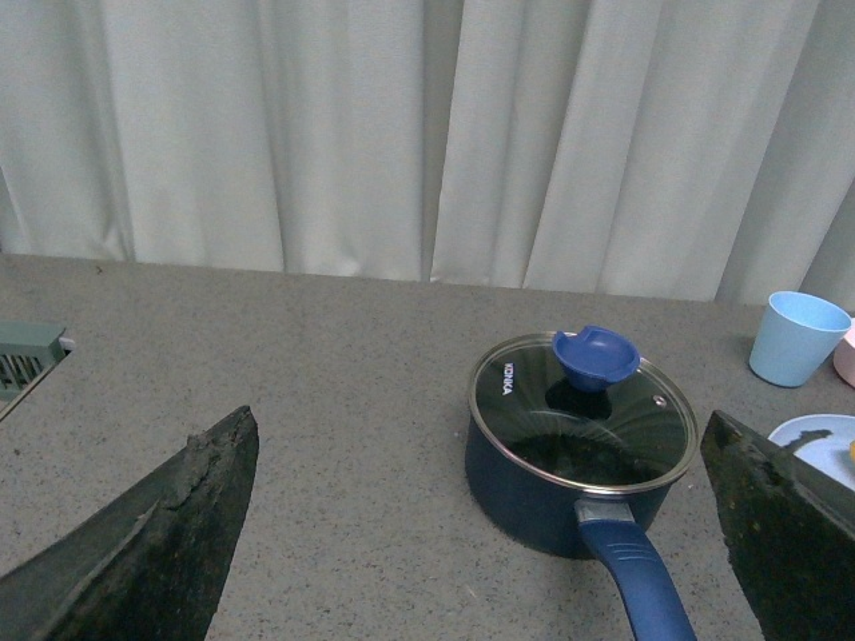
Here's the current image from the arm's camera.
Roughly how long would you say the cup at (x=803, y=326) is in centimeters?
10.4 cm
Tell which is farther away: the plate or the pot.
The plate
